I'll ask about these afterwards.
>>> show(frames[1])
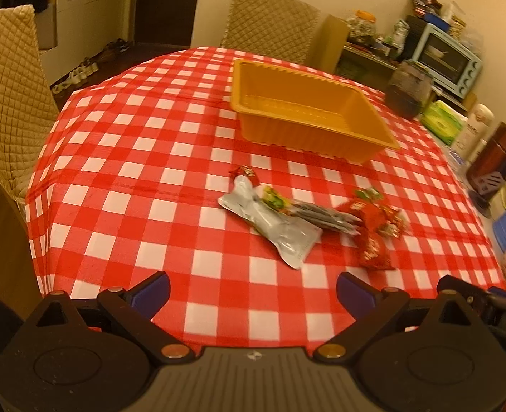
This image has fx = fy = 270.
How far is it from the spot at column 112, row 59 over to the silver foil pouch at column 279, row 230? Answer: The Euclidean distance from the spot at column 112, row 59 to the silver foil pouch at column 279, row 230 measures 2948 mm.
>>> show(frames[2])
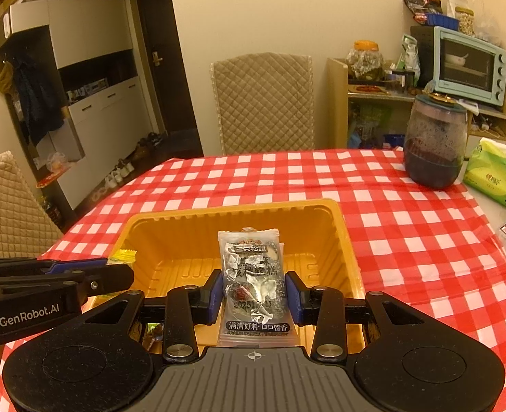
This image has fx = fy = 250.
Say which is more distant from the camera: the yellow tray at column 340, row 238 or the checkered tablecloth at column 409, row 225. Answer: Of the two, the yellow tray at column 340, row 238 and the checkered tablecloth at column 409, row 225, the farther is the checkered tablecloth.
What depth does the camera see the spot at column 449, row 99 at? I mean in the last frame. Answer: Measured from the camera, the spot at column 449, row 99 is 329 mm away.
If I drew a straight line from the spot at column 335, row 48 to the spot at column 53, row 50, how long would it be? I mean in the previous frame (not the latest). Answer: A straight line from the spot at column 335, row 48 to the spot at column 53, row 50 would be 2120 mm long.
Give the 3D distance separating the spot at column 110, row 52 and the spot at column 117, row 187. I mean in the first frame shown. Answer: A straight line from the spot at column 110, row 52 to the spot at column 117, row 187 would be 2828 mm long.
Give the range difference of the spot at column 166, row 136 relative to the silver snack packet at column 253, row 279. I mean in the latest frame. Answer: Relative to the camera, the spot at column 166, row 136 is deeper than the silver snack packet at column 253, row 279 by 2937 mm.
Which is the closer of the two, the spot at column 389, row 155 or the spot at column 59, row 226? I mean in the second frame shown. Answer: Checking the spot at column 389, row 155 against the spot at column 59, row 226, the one with less depth is the spot at column 389, row 155.
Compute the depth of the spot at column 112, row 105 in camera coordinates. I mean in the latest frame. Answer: Seen from the camera, the spot at column 112, row 105 lies at a depth of 2204 mm.
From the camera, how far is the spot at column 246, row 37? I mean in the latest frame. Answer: The distance from the camera to the spot at column 246, row 37 is 1072 mm.
